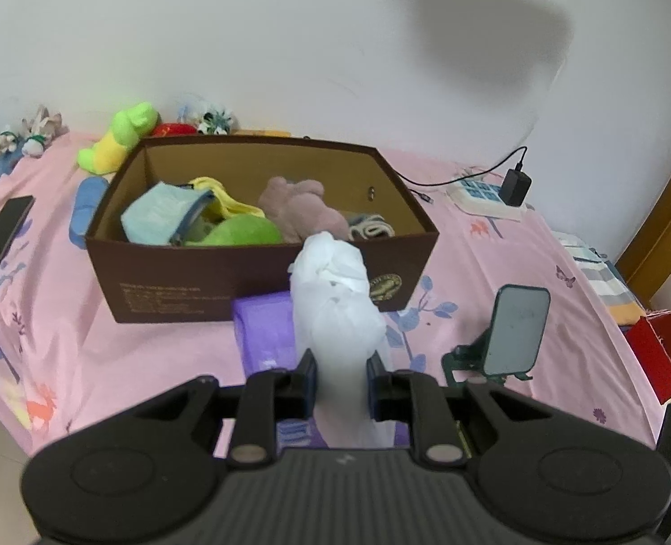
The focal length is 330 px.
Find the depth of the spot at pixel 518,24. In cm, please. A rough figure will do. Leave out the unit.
51

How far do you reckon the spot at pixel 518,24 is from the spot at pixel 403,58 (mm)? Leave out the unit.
306

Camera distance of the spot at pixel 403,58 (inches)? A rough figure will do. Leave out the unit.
23

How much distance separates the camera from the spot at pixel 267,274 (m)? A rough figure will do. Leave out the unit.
0.27

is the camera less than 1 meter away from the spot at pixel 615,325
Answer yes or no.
Yes.

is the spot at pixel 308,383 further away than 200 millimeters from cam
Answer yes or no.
No.

